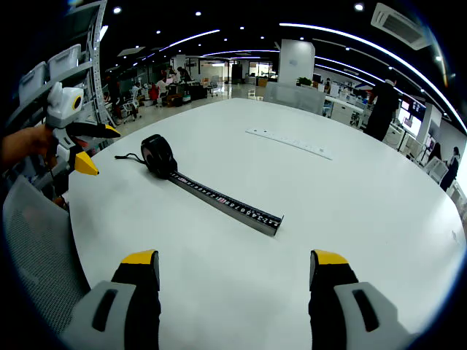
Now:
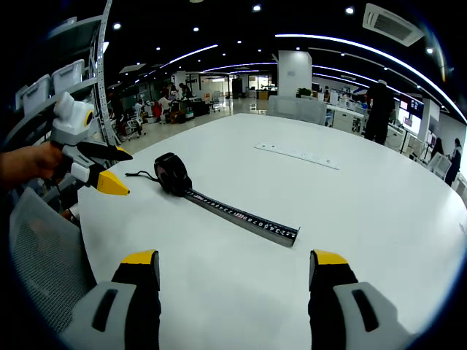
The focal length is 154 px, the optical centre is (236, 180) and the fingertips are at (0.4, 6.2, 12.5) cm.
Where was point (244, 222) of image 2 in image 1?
[226, 207]
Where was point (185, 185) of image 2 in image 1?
[171, 167]
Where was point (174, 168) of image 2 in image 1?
[159, 150]
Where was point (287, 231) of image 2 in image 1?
[270, 219]
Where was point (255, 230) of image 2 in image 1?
[238, 217]
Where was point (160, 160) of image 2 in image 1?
[146, 142]
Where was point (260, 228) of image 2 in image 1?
[242, 215]
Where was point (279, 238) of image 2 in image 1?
[262, 226]
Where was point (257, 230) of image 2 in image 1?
[240, 216]
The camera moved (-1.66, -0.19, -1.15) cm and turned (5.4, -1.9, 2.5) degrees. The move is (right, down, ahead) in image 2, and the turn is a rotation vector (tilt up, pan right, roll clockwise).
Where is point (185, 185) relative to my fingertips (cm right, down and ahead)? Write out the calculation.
Match in image 1: (171, 167)
Lens distortion: small
With the camera's turn undone = (171, 167) rotated by (-5.4, 1.9, -2.5) degrees = (177, 184)
Shift in x = 177 − 185 = -8 px, too small to triangulate
Estimated depth ≈ 32.0 cm
Right of the camera ≈ -10.9 cm
Down from the camera ≈ 1.1 cm
From the fingertips = (right, down, depth) − fingertips = (-10.9, 1.1, 32.0) − (0.4, 6.2, 12.5) = (-11.3, -5.1, 19.5) cm
Between the fingers? no
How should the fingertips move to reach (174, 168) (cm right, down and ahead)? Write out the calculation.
Match in image 1: (159, 150)
Lens distortion: small
With the camera's turn undone = (159, 150) rotated by (-5.4, 1.9, -2.5) degrees = (165, 168)
Shift in x = 165 − 174 = -9 px, too small to triangulate
Estimated depth ≈ 29.9 cm
Right of the camera ≈ -12.9 cm
Down from the camera ≈ -2.4 cm
From the fingertips = (right, down, depth) − fingertips = (-12.9, -2.4, 29.9) − (0.4, 6.2, 12.5) = (-13.3, -8.6, 17.4) cm
Between the fingers? no
